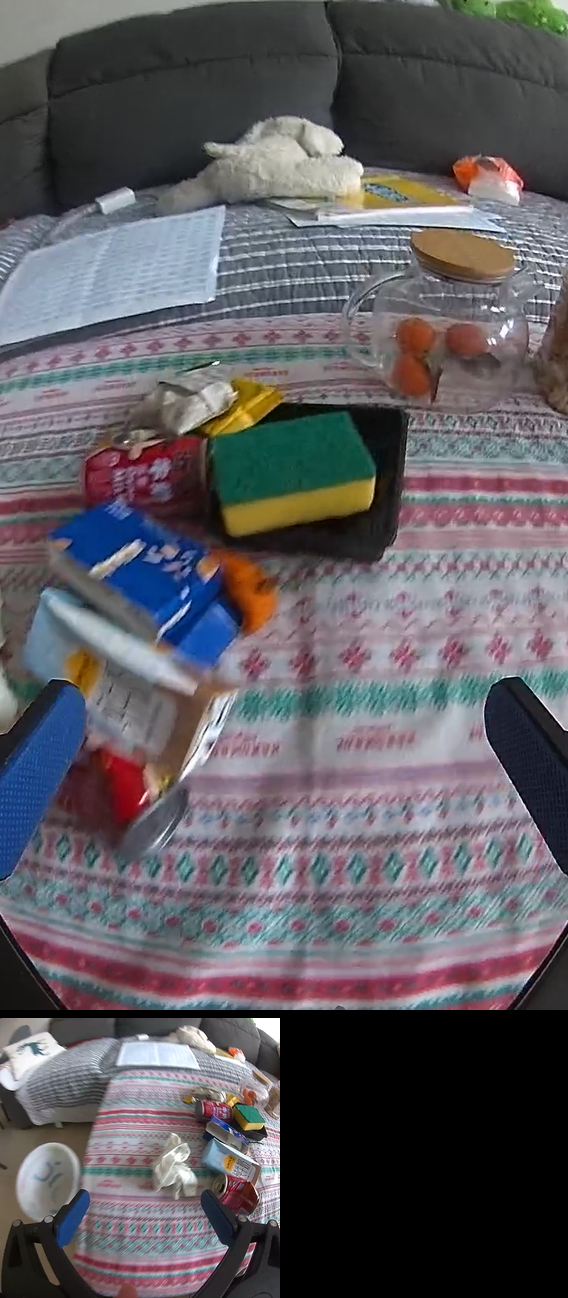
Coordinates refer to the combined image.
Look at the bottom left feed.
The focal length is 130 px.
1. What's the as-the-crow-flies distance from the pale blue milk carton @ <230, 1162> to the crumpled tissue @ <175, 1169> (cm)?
10.3 cm
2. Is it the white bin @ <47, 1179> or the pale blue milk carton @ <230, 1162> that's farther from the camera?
the white bin
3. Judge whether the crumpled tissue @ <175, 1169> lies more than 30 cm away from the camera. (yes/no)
no
